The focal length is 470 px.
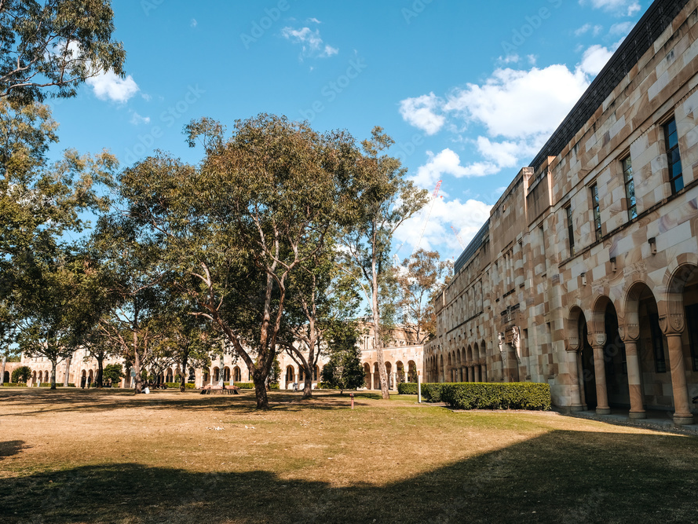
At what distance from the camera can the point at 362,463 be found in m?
9.00

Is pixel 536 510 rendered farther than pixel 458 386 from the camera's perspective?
No

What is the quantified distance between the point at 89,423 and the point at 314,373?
204 feet

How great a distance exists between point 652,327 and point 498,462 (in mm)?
14584

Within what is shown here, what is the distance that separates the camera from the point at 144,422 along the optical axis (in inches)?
695

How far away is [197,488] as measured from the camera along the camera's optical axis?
7.16m

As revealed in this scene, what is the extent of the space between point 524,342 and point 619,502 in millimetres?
20453

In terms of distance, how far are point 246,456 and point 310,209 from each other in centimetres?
1578

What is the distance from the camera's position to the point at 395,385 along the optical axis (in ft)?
260

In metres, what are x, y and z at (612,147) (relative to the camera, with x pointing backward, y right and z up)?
(-16.39, 9.40, 4.09)

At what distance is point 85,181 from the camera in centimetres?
2805

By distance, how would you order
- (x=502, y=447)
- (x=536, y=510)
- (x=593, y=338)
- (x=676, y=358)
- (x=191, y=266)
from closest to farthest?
1. (x=536, y=510)
2. (x=502, y=447)
3. (x=676, y=358)
4. (x=593, y=338)
5. (x=191, y=266)

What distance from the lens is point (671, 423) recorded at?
13438 millimetres

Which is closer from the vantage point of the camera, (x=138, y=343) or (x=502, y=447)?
(x=502, y=447)

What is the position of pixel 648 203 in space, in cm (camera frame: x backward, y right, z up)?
(-1427, 931, 183)

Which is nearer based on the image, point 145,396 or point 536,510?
point 536,510

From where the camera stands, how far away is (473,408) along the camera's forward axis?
73.2 feet

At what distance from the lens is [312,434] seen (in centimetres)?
1363

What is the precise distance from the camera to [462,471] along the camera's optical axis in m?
8.11

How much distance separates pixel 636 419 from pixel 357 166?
852 inches

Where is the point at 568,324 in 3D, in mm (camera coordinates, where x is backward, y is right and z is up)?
(-19995, 9528, -2685)

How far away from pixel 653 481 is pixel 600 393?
12157mm

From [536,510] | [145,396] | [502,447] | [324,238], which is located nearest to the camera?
[536,510]
